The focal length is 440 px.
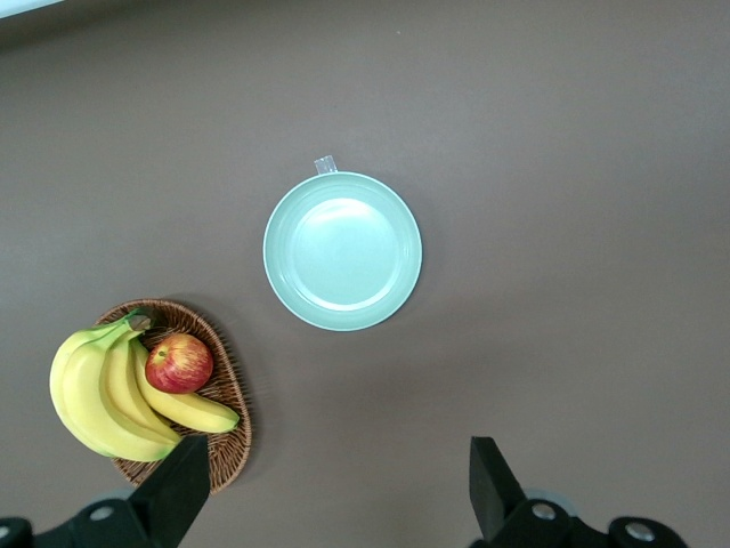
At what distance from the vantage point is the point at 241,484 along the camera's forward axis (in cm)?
61.9

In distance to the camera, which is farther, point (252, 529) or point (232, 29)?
point (252, 529)

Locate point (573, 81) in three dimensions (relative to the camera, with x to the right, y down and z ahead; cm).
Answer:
(24.9, -24.0, 53.4)

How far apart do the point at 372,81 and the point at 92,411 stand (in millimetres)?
513

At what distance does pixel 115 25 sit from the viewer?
56.1 cm

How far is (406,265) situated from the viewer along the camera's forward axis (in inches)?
21.95

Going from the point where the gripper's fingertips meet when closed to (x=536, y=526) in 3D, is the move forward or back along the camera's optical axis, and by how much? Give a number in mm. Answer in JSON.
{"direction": "back", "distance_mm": 66}

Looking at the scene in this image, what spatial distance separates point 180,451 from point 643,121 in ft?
2.005

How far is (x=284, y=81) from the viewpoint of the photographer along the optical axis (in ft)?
1.818

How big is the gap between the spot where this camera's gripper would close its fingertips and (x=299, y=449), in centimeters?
48.3

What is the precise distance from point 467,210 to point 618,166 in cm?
19.3

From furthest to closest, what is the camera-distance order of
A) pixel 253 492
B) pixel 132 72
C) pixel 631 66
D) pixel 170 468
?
1. pixel 253 492
2. pixel 132 72
3. pixel 631 66
4. pixel 170 468

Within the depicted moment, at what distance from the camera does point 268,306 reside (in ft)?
1.928

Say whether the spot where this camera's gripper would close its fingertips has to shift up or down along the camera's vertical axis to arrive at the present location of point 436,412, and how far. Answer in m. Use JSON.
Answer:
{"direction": "down", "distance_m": 0.116}

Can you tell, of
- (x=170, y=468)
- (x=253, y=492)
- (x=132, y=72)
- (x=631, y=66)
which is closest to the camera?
(x=170, y=468)

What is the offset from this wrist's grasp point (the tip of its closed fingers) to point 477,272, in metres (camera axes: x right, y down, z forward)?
(0.150, -0.071, 0.402)

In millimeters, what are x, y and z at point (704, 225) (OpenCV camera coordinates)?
(416, -66, 543)

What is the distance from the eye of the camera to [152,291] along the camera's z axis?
59.5 cm

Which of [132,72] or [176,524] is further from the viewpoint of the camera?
[132,72]

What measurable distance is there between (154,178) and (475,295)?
445 mm

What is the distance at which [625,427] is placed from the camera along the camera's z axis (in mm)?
577

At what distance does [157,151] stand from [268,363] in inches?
12.38

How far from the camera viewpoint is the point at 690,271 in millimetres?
550

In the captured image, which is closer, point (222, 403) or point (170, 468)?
point (170, 468)

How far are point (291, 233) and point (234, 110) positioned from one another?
0.568ft

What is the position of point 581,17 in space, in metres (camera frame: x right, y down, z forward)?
(0.255, -0.313, 0.525)

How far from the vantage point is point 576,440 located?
0.582 metres
